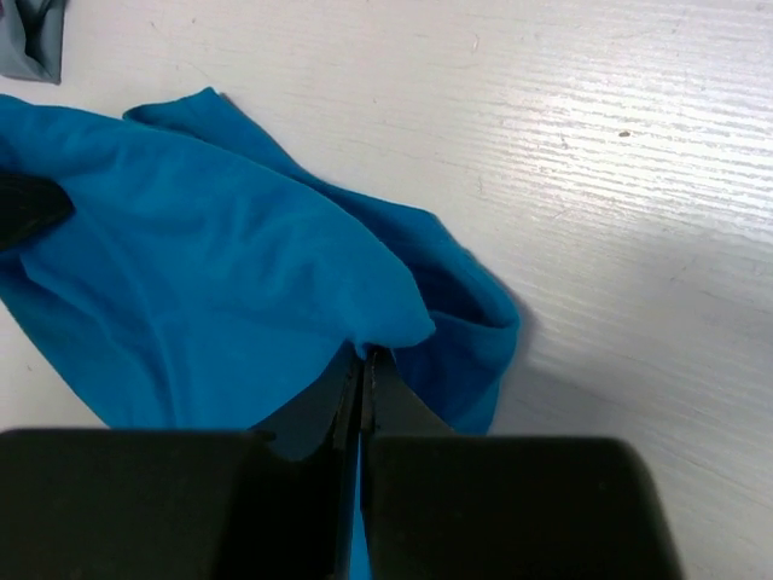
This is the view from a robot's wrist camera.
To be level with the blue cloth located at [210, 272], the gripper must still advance 58 millimeters.
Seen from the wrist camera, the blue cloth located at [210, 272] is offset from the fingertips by 72 millimeters to the left.
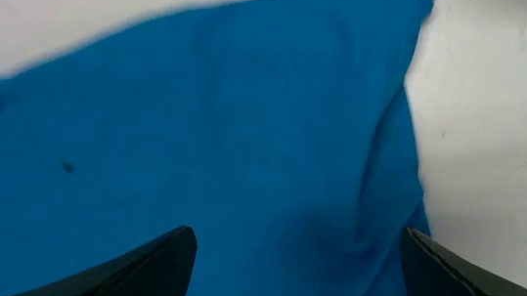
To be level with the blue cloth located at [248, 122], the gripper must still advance 101 millimeters.
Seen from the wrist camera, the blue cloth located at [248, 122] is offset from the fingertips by 34 millimeters to the left.
